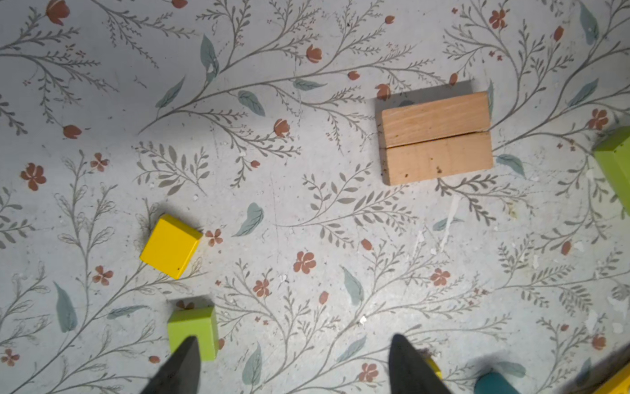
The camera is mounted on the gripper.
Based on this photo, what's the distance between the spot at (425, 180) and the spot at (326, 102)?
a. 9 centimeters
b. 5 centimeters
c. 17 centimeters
a.
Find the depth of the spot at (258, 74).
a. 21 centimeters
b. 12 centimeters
a.
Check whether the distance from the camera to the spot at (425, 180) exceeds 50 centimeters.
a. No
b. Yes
a.
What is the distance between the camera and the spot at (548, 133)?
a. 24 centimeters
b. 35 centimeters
a.
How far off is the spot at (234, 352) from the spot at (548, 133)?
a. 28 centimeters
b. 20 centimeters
a.
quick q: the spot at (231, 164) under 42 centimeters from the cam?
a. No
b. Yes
b.
